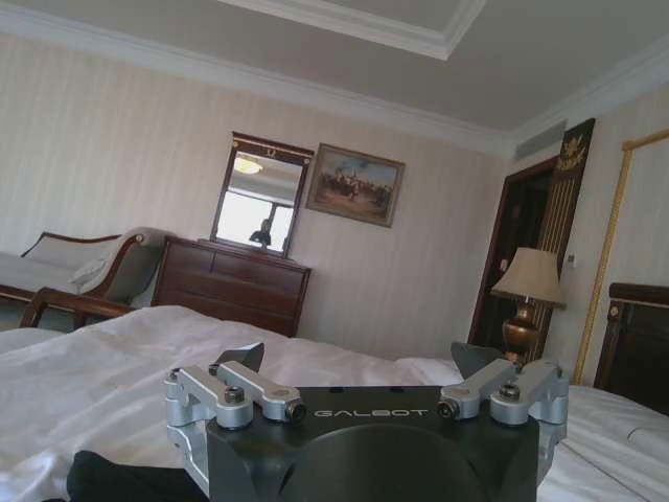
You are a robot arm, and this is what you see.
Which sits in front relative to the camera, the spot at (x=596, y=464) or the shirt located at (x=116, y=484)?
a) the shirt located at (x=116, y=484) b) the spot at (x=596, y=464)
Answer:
a) the shirt located at (x=116, y=484)
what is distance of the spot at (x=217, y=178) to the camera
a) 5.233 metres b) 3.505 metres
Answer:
b) 3.505 metres
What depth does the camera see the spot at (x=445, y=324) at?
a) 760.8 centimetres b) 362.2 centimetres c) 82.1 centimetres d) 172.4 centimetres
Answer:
b) 362.2 centimetres
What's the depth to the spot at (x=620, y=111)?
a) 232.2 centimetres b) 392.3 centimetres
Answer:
a) 232.2 centimetres
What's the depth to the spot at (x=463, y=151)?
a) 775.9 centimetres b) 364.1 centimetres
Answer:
b) 364.1 centimetres
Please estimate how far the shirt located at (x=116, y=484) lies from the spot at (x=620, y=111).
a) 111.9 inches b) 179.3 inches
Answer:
a) 111.9 inches
